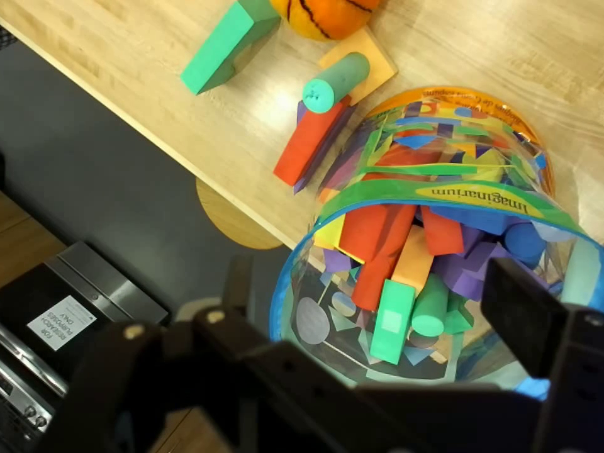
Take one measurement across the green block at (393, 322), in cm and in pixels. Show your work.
Physical size ≈ 3.8 cm
Edges: (376, 319), (407, 325)
Size in the image = sqrt((407 - 376)^2 + (325 - 319)^2) = 32 px
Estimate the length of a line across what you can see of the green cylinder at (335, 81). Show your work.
Physical size ≈ 3.7 cm
Edges: (325, 69), (346, 94)
Size in the image = sqrt((346 - 325)^2 + (94 - 69)^2) = 33 px
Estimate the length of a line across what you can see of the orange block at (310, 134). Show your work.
Physical size ≈ 4.0 cm
Edges: (297, 126), (322, 142)
Size in the image = sqrt((322 - 297)^2 + (142 - 126)^2) = 30 px
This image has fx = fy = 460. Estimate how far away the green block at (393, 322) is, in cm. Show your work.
Depth = focal length * physical size / size in the image = 460 * 3.8 / 32 = 54.6 cm
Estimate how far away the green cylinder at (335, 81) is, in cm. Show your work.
Depth = focal length * physical size / size in the image = 460 * 3.7 / 33 = 51.6 cm
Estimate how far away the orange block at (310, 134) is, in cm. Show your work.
Depth = focal length * physical size / size in the image = 460 * 4.0 / 30 = 61.3 cm
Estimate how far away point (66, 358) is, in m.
2.313
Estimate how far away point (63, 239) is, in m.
2.910
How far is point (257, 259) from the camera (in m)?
2.294
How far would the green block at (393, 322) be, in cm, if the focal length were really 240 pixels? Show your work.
Depth = focal length * physical size / size in the image = 240 * 3.8 / 32 = 28.5 cm
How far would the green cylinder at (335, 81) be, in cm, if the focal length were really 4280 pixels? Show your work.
Depth = focal length * physical size / size in the image = 4280 * 3.7 / 33 = 479.9 cm
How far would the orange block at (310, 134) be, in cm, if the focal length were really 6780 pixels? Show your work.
Depth = focal length * physical size / size in the image = 6780 * 4.0 / 30 = 904.0 cm
